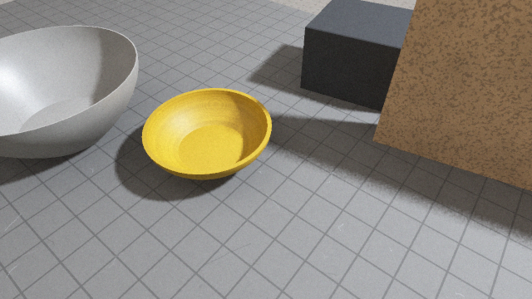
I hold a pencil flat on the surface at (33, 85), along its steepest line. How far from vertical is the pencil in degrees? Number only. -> 40
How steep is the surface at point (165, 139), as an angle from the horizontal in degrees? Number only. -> 42
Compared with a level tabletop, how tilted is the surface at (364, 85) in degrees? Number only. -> 90
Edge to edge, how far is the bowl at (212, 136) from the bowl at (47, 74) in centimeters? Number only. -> 2.2
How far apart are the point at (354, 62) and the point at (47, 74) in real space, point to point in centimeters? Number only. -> 31.1
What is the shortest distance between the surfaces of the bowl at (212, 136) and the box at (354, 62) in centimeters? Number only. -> 7.7
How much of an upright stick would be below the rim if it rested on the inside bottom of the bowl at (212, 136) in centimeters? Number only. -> 2.5
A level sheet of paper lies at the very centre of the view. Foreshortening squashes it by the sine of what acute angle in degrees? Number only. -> 46
